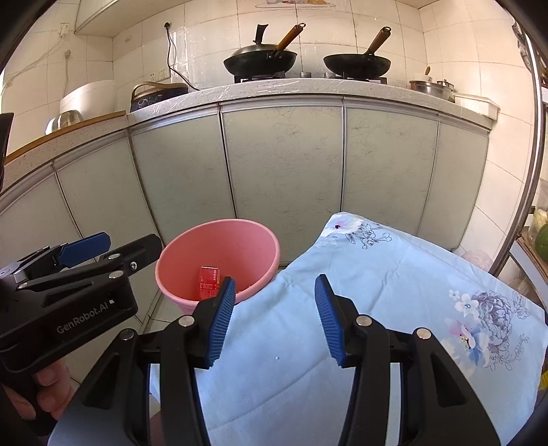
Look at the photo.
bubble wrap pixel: no bubble wrap in view
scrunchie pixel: no scrunchie in this image
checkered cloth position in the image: not visible
